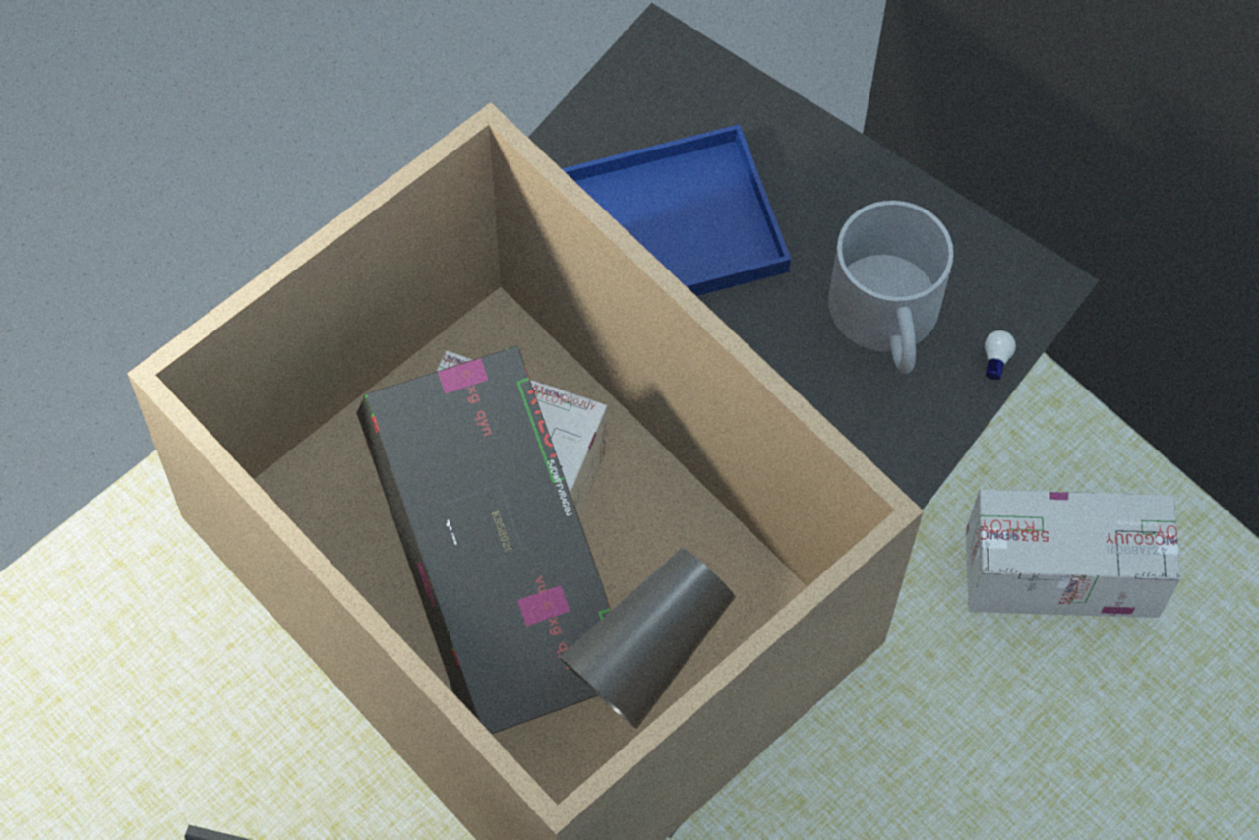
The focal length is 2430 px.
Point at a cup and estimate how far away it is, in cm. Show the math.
Position in the image: (650, 635)
Edges: (597, 693), (712, 570)
Size in pixels = √((712 - 597)² + (693 - 570)²) = 168 px
Real size ≈ 10.6 cm
Distance = focal length · real size / size in pixels = 2430 · 10.6 / 168 = 153.3 cm
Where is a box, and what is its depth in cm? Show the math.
Position in the image: (488, 534)
Edges: (435, 372), (553, 711)
Size in pixels = √((553 - 435)² + (711 - 372)²) = 359 px
Real size ≈ 23.4 cm
Distance = focal length · real size / size in pixels = 2430 · 23.4 / 359 = 158.4 cm
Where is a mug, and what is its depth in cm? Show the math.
Position in the image: (890, 277)
Edges: (869, 348), (908, 203)
Size in pixels = √((908 - 869)² + (348 - 203)²) = 150 px
Real size ≈ 10.9 cm
Distance = focal length · real size / size in pixels = 2430 · 10.9 / 150 = 176.6 cm
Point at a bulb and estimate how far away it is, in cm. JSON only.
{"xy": [998, 353], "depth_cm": 175.8}
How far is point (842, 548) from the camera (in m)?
1.592
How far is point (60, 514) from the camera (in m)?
2.414
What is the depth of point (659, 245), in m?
1.813
